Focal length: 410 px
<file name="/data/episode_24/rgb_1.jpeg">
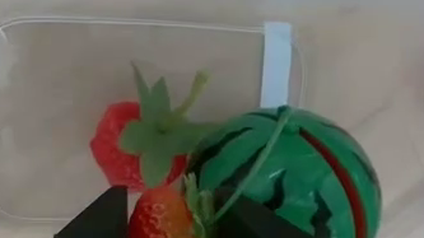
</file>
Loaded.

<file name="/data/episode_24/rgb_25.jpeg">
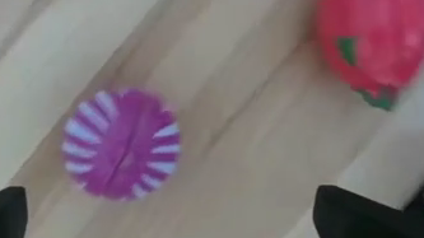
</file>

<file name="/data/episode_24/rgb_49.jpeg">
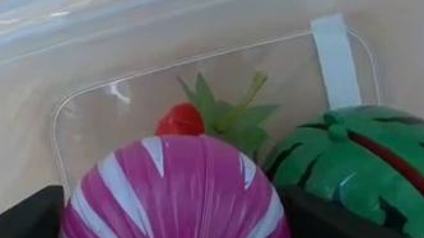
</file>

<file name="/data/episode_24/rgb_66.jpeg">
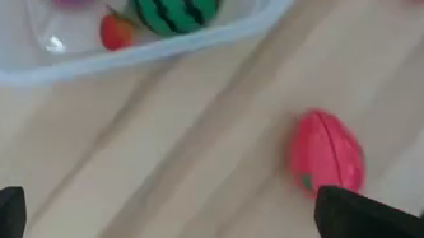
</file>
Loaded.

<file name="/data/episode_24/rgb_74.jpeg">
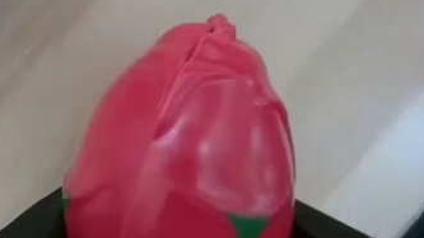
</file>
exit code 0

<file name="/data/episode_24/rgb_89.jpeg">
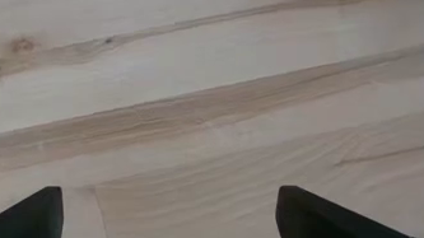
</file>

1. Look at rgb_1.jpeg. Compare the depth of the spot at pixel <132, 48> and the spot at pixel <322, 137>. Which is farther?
spot at pixel <132, 48>
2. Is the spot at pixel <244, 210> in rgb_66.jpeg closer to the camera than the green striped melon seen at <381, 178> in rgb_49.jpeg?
No.
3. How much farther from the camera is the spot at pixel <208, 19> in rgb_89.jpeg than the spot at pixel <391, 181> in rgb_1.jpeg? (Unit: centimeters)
7.0
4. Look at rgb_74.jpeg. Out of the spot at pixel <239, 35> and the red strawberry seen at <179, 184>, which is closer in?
red strawberry seen at <179, 184>
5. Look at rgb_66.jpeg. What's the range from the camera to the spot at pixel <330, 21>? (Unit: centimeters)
32.7
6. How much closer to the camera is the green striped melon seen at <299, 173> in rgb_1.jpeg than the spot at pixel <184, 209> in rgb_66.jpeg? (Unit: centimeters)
19.2
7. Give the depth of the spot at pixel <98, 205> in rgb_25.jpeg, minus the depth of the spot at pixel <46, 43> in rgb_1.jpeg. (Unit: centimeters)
7.8
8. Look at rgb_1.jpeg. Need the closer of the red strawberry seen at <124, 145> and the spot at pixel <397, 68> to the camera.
red strawberry seen at <124, 145>
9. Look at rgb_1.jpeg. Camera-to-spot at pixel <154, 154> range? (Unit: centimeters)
13.9
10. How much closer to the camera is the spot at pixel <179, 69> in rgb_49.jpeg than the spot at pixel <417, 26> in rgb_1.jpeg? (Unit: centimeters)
3.8
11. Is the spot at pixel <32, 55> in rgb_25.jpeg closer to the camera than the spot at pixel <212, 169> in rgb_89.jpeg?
Yes.
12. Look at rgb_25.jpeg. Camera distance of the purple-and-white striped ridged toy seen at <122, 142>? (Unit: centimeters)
17.6
